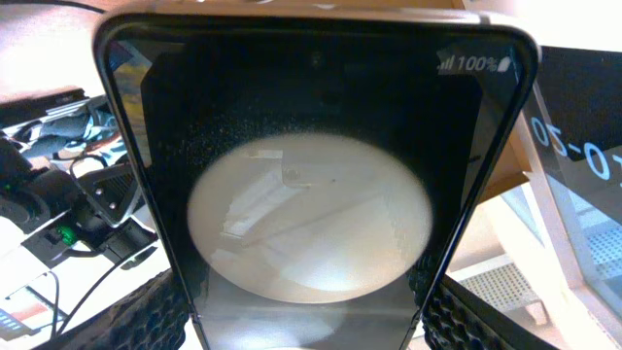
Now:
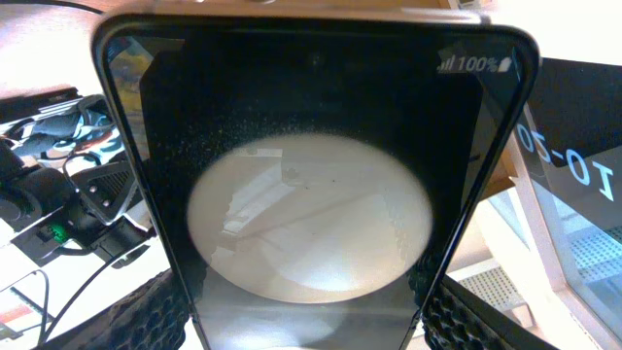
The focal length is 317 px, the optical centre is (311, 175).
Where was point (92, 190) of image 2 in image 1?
[98, 192]
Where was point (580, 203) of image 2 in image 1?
[598, 197]
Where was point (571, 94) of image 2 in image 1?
[590, 85]
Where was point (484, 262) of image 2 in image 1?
[497, 258]
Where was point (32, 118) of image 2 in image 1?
[40, 120]
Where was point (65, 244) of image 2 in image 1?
[74, 246]
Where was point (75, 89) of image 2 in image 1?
[82, 91]
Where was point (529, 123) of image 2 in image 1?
[543, 117]
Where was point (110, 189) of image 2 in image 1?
[116, 190]
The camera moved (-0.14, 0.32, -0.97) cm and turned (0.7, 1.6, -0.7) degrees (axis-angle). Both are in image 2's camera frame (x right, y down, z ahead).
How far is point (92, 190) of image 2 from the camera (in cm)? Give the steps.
Match in image 1: (98, 192)
Lens distortion: small
With the camera's turn undone = (98, 192) rotated by (-0.7, -1.6, 0.7) degrees = (85, 194)
Parallax in x = 85 − 92 = -7 px, too small to triangulate
Depth ≈ 35.9 cm
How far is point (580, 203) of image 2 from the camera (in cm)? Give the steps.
Match in image 1: (598, 197)
Lens distortion: small
With the camera's turn undone = (598, 197) rotated by (-0.7, -1.6, 0.7) degrees = (582, 204)
Parallax in x = 582 − 580 = 2 px, too small to triangulate
Depth ≈ 74.9 cm
